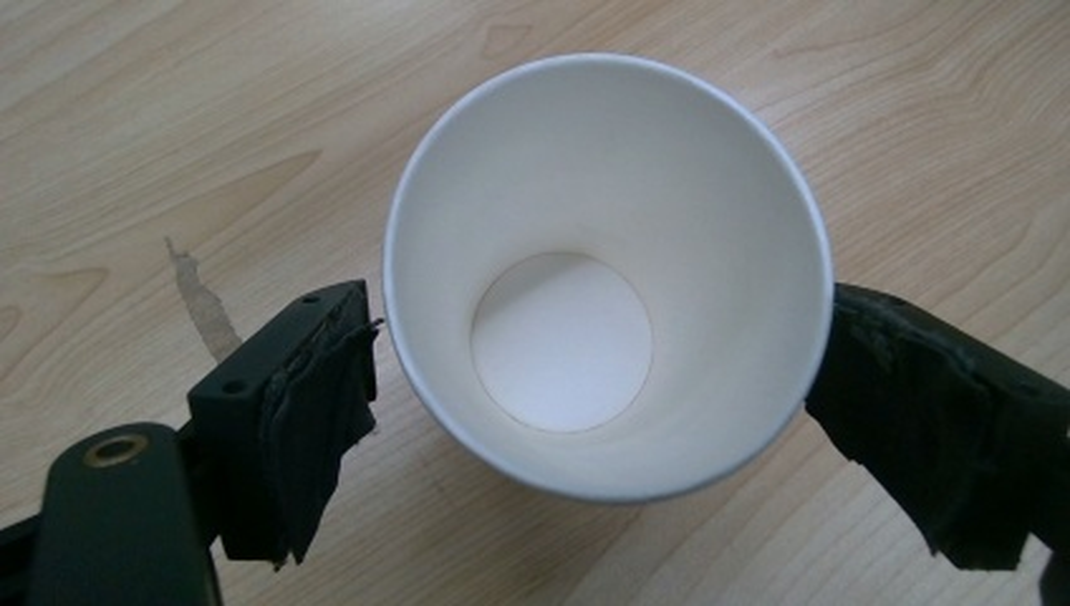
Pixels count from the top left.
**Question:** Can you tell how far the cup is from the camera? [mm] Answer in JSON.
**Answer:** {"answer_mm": 161}

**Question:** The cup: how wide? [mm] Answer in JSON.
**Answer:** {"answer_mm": 61}

